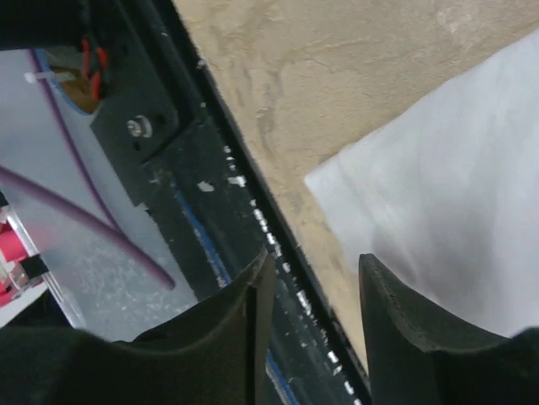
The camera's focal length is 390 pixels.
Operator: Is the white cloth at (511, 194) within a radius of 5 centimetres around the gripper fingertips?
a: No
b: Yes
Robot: a
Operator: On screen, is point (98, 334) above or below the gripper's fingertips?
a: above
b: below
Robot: b
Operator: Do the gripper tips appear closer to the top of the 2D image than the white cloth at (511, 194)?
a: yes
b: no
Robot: b
